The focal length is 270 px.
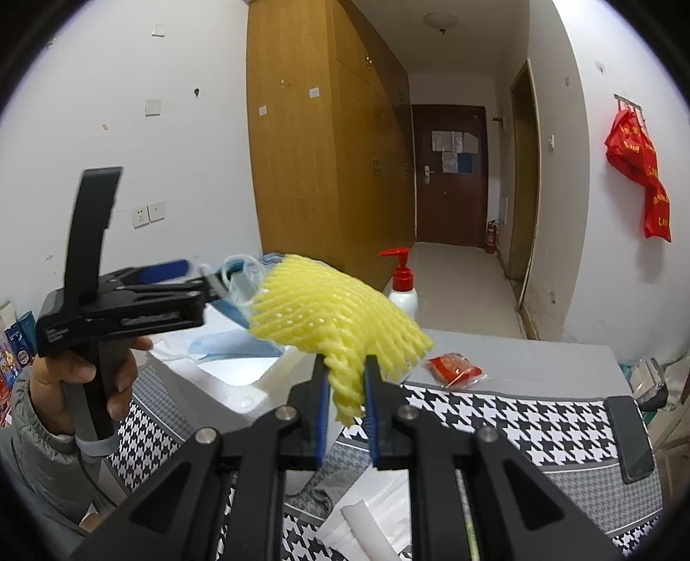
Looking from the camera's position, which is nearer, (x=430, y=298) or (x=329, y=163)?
(x=329, y=163)

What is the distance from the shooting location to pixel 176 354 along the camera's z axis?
0.680 ft

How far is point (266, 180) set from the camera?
1.46 metres

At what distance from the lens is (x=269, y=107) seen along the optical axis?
1227 mm

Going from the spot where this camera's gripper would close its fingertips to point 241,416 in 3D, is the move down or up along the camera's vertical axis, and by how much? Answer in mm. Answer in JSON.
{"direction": "down", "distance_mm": 46}

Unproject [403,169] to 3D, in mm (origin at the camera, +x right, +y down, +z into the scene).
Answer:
(666, -1412, 2725)

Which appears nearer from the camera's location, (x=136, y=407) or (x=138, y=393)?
(x=136, y=407)

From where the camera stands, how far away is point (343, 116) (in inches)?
49.21

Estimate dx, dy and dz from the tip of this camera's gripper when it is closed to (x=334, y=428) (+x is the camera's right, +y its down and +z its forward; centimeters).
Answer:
(-1.4, 12.1, 15.2)

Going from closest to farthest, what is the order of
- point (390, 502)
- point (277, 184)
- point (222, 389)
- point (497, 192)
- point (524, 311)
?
point (222, 389) → point (390, 502) → point (277, 184) → point (524, 311) → point (497, 192)

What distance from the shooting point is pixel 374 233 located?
1.97m

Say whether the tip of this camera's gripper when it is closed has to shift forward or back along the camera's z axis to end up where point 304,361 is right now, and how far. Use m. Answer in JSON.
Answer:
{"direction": "forward", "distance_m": 0.076}

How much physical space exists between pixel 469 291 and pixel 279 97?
216.1 centimetres

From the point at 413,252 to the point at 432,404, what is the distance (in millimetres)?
3171

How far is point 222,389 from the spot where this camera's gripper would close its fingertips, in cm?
10.5

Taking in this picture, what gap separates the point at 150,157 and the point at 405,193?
2.66 metres

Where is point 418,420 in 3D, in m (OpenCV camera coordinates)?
(0.022, 0.037, 0.069)

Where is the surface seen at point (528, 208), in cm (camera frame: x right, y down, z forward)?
(177.9, -82.7, 201.2)

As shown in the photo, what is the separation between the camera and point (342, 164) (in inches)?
51.87

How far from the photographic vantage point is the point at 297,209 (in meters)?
1.46

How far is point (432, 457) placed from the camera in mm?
54

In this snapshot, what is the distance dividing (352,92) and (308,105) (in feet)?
1.23

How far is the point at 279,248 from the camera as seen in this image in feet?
5.38

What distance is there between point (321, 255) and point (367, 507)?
141.8cm

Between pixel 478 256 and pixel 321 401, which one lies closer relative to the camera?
pixel 321 401

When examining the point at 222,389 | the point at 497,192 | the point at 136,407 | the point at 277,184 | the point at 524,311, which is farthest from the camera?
the point at 497,192

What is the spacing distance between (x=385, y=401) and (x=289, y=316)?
0.229 feet
